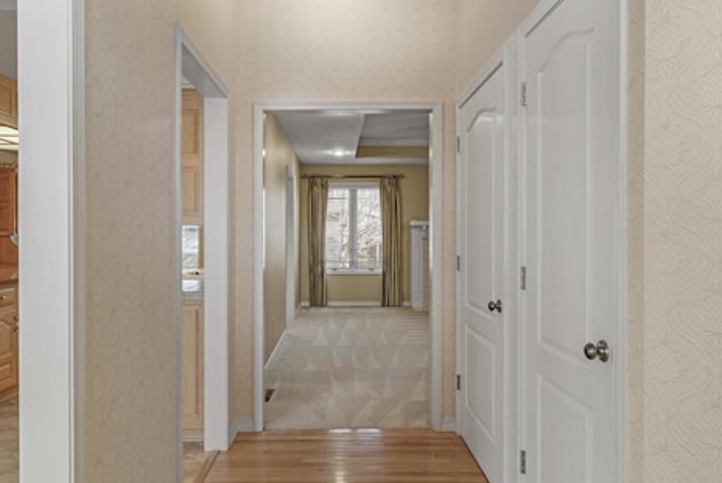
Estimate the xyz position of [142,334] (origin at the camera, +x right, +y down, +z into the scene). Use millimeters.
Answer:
(-731, 310, 2014)

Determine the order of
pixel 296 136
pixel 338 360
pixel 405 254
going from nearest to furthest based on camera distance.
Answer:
pixel 338 360, pixel 296 136, pixel 405 254

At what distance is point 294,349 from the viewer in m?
6.46

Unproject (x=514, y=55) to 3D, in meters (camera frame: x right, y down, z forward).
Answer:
(0.64, -0.78, 2.53)

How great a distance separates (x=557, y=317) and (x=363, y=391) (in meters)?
2.86

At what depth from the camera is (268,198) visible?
576 centimetres

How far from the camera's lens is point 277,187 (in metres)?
6.71

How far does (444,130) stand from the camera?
373 cm

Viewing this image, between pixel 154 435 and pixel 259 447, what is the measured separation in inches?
54.9

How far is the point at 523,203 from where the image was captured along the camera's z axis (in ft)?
7.84

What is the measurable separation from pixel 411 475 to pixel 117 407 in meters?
1.74

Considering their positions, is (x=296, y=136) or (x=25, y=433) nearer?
(x=25, y=433)

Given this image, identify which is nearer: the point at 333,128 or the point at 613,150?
the point at 613,150

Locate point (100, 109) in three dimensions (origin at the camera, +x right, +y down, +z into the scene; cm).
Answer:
(-72, -36, 166)

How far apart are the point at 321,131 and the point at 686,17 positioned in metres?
5.84

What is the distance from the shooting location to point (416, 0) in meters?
3.75

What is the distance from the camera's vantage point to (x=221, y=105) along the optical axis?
3468mm

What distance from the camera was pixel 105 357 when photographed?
1697mm

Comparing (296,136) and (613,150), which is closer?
(613,150)

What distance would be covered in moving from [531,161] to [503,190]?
1.15 ft

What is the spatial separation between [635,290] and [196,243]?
156 inches

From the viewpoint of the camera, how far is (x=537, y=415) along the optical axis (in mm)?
2246

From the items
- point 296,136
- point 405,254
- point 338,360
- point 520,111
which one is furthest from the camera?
point 405,254
